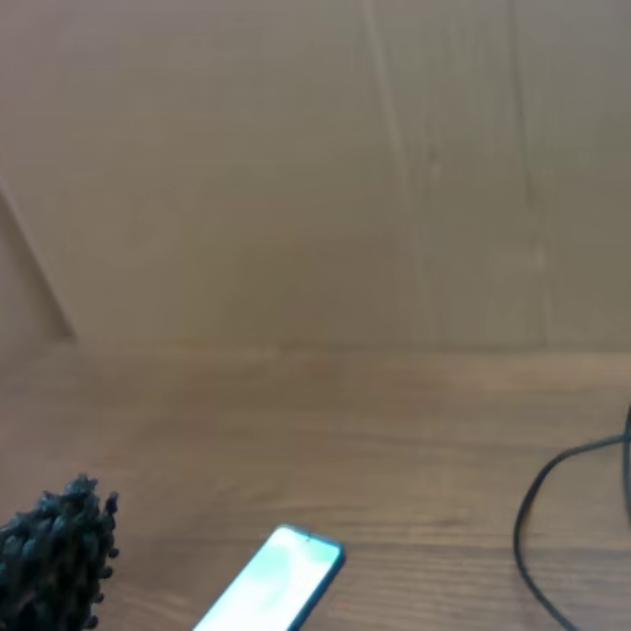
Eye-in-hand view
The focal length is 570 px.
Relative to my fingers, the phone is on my left.
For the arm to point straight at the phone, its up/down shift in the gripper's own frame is 0.311 m down.
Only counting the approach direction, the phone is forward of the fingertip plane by 0.237 m.
